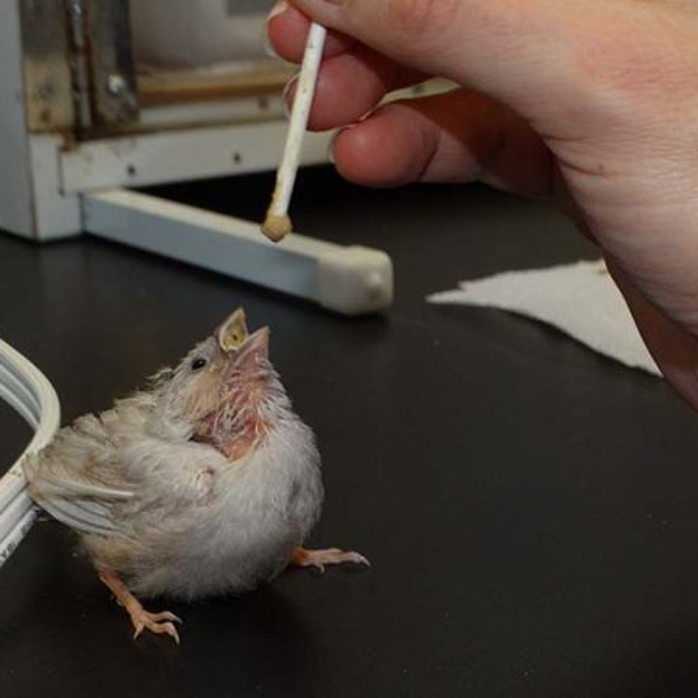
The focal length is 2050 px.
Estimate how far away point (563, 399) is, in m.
0.435
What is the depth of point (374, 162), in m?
0.380
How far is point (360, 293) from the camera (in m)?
0.491
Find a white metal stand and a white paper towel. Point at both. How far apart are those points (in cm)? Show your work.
White metal stand: pixel (244, 252), depth ≈ 52.4 cm
White paper towel: pixel (565, 307), depth ≈ 50.1 cm
Gap in the image plane ≈ 8.1 cm
Depth gap = 52.4 - 50.1 = 2.3 cm
Distance = sqrt(gap in the image plane^2 + depth gap^2) = sqrt(8.1^2 + 2.3^2) = 8.4 cm
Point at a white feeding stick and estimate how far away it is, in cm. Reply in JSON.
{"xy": [295, 137], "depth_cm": 33.5}
